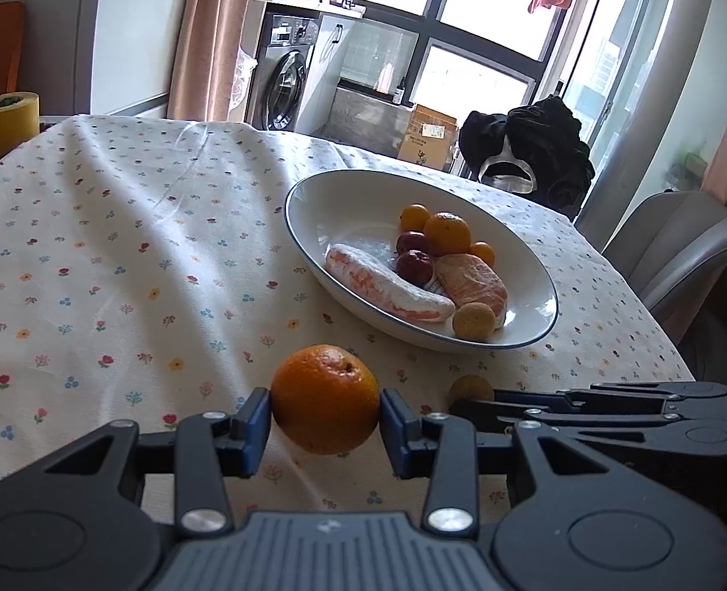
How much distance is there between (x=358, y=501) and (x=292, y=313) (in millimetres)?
120

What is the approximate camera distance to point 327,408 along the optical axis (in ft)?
0.435

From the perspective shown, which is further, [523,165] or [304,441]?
[523,165]

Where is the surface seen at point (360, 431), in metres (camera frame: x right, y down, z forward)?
(-0.001, 0.045, 0.136)

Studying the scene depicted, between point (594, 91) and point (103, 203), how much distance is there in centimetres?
204.0

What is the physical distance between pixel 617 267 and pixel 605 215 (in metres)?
0.178

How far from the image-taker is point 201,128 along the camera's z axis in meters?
0.444

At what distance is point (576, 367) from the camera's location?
297 mm

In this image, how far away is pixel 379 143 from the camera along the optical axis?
2804mm

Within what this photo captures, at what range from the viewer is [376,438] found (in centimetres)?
19.9

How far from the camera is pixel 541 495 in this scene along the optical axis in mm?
64

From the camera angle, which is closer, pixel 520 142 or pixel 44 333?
pixel 44 333

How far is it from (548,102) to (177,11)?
3.700ft

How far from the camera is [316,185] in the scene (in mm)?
314

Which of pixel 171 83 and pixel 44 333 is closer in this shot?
pixel 44 333

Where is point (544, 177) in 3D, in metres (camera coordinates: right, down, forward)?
(0.549, -0.351, 1.145)

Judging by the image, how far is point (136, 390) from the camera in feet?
0.569

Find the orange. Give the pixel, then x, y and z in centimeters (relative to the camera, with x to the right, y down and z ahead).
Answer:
(325, 400), at (-1.2, 3.4, 13.3)
